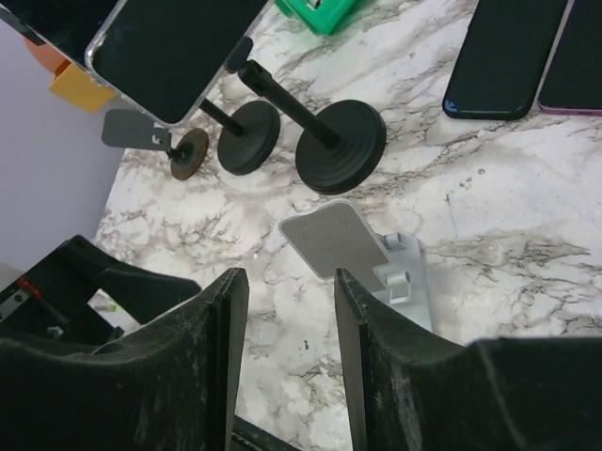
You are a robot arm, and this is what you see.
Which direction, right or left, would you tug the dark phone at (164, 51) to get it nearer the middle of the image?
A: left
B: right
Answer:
B
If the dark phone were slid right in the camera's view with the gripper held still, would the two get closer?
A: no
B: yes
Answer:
B
